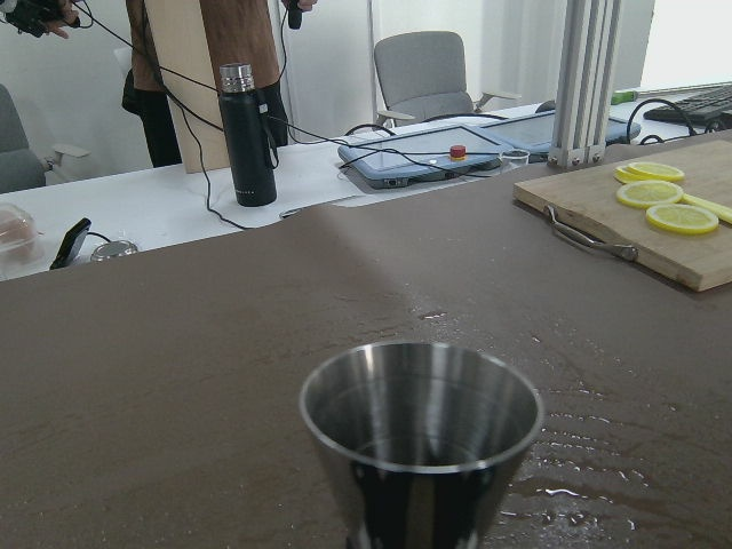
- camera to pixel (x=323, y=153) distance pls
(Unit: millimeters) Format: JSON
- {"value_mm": 1168}
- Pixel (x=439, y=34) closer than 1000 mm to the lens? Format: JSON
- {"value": false}
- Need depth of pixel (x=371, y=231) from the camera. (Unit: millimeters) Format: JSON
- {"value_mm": 547}
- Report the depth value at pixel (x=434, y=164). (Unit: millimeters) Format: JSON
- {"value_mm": 959}
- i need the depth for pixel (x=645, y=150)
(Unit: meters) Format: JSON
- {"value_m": 0.703}
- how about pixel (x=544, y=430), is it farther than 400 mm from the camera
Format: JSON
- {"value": false}
